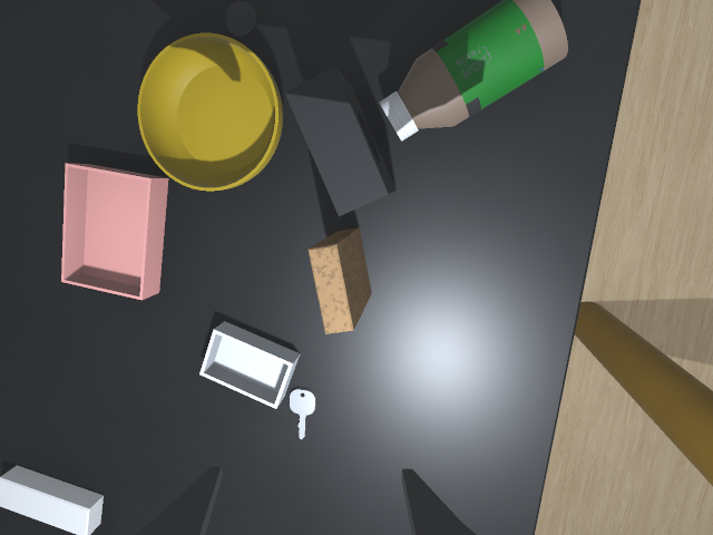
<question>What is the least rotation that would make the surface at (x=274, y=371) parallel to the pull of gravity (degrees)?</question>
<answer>90</answer>
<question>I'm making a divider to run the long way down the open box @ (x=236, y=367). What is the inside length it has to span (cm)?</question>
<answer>6.4</answer>
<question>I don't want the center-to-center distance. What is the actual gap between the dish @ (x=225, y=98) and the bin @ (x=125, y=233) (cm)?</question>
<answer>1.5</answer>
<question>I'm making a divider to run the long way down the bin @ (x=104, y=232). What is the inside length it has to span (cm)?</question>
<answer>9.4</answer>
